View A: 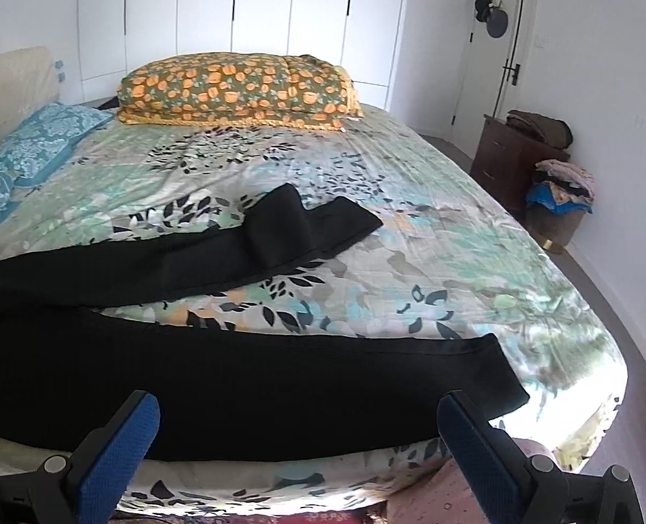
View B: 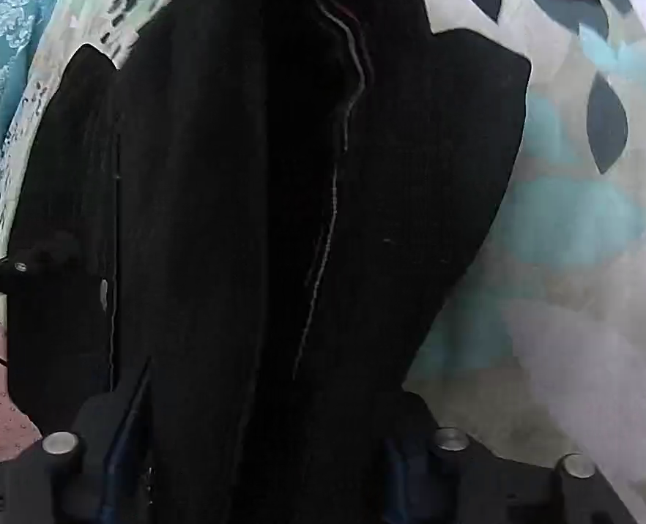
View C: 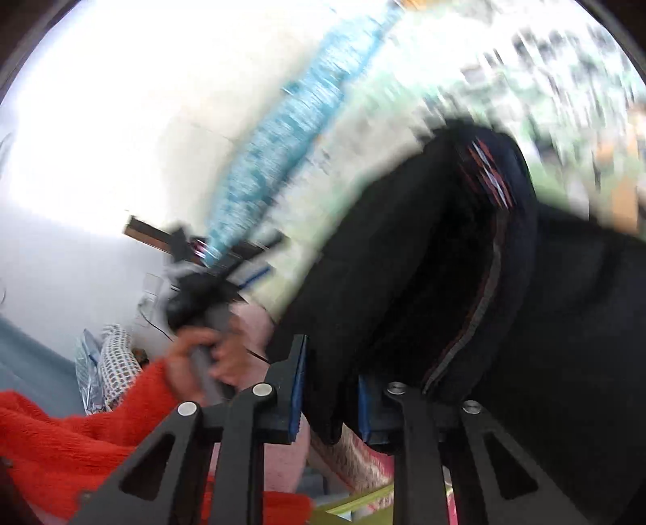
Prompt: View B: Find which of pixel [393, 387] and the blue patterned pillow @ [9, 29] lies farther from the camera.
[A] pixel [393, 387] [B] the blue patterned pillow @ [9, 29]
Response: [B]

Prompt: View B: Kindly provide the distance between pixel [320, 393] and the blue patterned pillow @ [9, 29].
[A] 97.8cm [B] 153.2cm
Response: [A]

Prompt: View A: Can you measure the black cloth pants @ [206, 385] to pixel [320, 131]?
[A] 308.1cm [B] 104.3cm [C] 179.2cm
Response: [B]

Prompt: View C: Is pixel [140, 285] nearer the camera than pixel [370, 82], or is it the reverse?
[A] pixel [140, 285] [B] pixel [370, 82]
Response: [B]

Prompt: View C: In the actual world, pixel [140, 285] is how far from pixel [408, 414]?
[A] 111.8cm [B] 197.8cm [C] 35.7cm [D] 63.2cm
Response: [A]

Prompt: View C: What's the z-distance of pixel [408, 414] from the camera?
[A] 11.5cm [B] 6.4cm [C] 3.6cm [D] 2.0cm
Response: [B]

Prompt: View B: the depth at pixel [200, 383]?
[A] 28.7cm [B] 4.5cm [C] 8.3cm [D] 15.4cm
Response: [C]

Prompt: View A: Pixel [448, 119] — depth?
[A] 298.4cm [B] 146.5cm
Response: [A]

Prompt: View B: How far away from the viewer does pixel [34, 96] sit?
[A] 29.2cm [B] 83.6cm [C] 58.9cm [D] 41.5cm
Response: [C]

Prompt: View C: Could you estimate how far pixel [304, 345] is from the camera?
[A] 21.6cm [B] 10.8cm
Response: [B]

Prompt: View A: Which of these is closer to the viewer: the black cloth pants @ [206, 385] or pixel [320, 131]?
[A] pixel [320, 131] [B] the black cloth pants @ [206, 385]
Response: [B]

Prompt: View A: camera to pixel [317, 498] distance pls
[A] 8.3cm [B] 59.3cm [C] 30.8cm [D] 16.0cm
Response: [C]

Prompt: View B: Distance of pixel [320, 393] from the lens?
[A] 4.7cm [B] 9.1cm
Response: [B]

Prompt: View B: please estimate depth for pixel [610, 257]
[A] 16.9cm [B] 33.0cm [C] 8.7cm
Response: [C]

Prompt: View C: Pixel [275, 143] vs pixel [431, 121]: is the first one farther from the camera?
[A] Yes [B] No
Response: [A]

